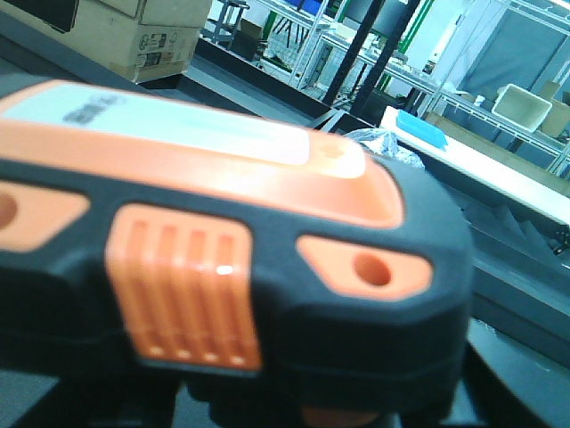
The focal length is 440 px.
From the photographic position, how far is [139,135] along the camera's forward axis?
83mm

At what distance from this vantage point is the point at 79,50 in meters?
0.78

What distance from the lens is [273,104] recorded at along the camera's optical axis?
5.280ft

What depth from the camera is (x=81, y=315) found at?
63mm

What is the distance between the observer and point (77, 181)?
0.236 feet

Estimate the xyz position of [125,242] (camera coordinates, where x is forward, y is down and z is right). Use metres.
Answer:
(0.064, 0.006, -0.023)

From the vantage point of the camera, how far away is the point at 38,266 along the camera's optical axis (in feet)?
0.19

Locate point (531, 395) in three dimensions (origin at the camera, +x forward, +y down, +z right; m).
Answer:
(0.172, 0.075, 0.094)

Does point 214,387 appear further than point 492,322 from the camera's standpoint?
No

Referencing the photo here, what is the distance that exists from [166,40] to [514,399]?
0.90 m

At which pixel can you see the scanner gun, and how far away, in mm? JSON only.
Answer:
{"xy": [223, 267], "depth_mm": 63}

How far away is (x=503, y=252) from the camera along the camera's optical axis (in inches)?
36.74

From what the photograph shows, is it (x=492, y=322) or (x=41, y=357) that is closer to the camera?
(x=41, y=357)

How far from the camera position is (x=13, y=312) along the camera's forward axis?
62mm

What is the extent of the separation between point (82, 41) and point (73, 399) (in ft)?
2.69

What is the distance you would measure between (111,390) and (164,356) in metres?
0.02

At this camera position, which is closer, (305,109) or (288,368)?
(288,368)
